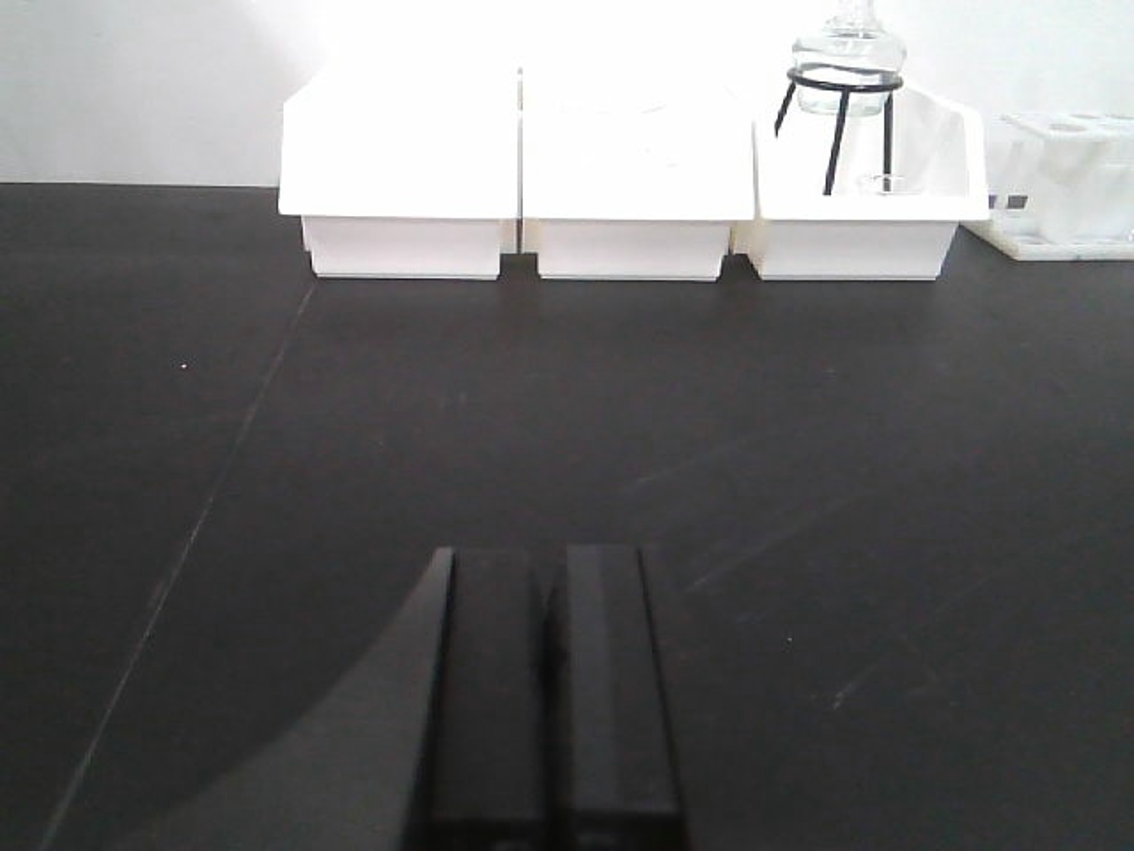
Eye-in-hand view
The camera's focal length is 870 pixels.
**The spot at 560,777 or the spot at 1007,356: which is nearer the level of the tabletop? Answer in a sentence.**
It's the spot at 1007,356.

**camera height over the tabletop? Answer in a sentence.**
It's 23.6 centimetres up.

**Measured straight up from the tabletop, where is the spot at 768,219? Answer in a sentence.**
Its height is 4.7 centimetres.

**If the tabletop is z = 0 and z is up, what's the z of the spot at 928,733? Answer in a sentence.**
It's 0.0 centimetres up.

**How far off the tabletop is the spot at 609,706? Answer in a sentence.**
It's 17.0 centimetres up.

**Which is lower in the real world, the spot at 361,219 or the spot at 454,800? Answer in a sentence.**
The spot at 361,219 is lower.

